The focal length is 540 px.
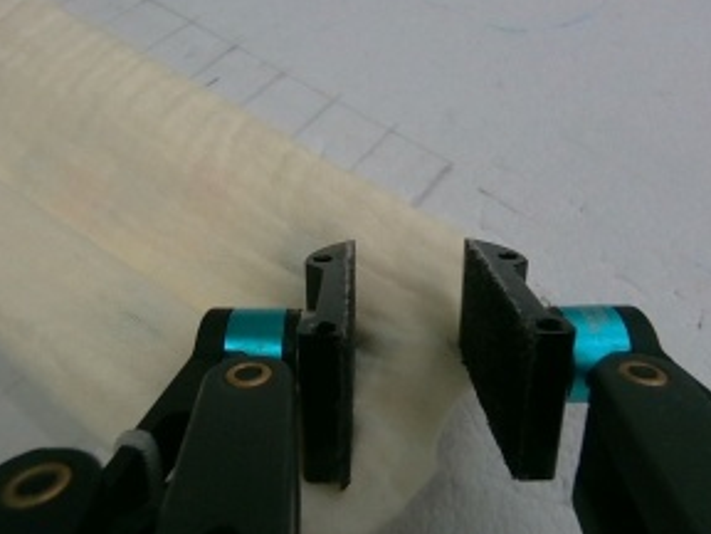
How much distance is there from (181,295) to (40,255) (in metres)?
0.031

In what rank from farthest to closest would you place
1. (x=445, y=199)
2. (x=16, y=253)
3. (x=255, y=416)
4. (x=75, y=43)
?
(x=75, y=43), (x=445, y=199), (x=16, y=253), (x=255, y=416)

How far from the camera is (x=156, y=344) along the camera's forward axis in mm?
97

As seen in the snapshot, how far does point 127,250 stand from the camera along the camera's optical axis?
0.360 ft

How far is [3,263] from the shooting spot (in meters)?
0.113

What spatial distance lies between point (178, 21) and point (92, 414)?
132mm

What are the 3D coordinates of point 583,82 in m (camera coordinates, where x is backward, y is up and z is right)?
(-0.163, 0.056, 0.070)

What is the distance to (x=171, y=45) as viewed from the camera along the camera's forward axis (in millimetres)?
164

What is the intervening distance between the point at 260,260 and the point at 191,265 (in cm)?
1.4

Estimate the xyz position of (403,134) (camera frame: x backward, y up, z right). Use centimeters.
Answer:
(-14.8, 3.6, 1.3)

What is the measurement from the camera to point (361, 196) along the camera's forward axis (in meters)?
0.122

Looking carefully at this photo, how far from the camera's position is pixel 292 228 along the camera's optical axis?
0.375 ft

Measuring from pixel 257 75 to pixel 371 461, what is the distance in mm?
114

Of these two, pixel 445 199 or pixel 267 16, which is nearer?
pixel 445 199

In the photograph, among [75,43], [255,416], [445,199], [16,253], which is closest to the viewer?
[255,416]

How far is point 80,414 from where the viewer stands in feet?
0.293

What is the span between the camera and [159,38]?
0.165 m

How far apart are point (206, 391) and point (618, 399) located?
0.161 ft

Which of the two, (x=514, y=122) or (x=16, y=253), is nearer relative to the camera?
(x=16, y=253)

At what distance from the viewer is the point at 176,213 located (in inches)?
4.54

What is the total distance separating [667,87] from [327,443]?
0.511ft

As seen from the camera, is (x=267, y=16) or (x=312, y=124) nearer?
(x=312, y=124)

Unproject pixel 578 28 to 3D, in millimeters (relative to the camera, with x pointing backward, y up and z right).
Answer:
(-177, 79, 74)
